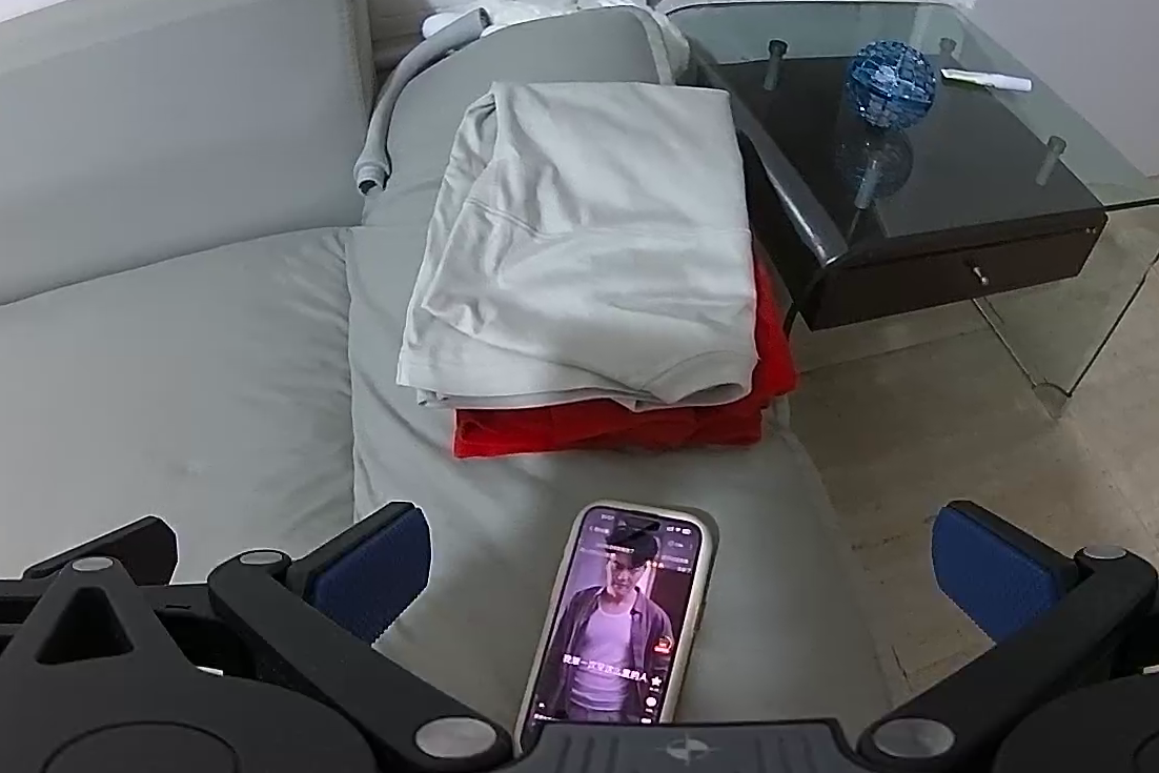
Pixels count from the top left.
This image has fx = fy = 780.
[request] Flicking between left and right images of a stereo camera here, which would appear to jump less: the blue ball or the phone?
[reply] The blue ball.
[request] Is the pixel column number of the blue ball higher than that of the image's centre column?
[reply] Yes.
[request] Does the phone fail to be nearer the lens than the blue ball?
[reply] No.
[request] To approach the phone from the side facing the blue ball, do I come in from the right or left, in the camera view?
[reply] Right.
[request] Trimming the image from the bottom edge upward, which of the phone or the blue ball stays visible longer?
[reply] The blue ball.
[request] When handing tools across in bottom-to-top image order, which of the phone or the blue ball passes over first?
[reply] The phone.
